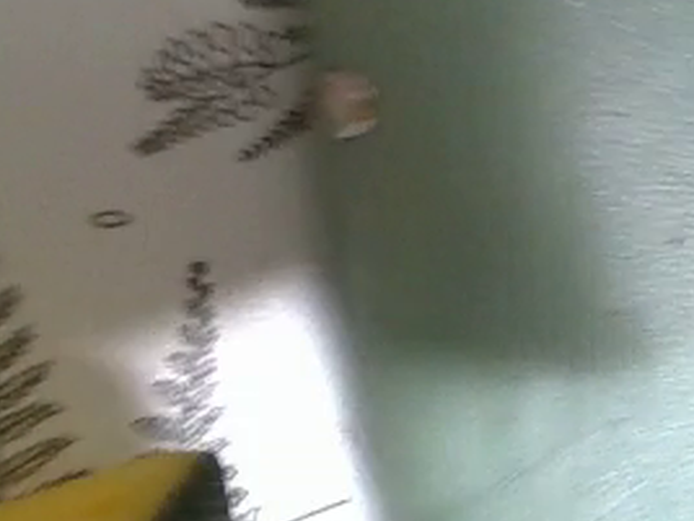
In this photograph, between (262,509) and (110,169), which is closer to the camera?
(110,169)

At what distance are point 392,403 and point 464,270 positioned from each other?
0.059 feet

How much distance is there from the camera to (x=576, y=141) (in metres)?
0.10

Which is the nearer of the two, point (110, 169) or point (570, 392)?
point (110, 169)

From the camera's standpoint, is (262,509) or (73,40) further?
(262,509)

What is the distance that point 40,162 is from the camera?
0.09 m

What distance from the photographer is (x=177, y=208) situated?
9.6 cm

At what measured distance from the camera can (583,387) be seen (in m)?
0.12

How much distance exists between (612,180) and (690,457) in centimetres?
4.2

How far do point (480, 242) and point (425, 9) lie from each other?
2.5cm

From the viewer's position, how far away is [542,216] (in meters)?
0.10

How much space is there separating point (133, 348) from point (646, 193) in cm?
5.4

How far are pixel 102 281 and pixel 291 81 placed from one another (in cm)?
2.5

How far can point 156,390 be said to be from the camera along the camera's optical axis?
4.01 inches

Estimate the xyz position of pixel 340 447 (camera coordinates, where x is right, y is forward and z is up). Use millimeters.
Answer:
(0, 118, -21)

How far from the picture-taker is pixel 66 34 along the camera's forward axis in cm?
8.5

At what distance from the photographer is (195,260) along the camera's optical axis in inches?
3.91

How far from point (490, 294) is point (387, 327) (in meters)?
0.01

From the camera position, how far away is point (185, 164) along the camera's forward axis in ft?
0.31

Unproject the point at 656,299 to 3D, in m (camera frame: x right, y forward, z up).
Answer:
(0.035, 0.112, -0.004)

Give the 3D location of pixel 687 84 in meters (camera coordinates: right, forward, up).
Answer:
(0.035, 0.100, 0.018)
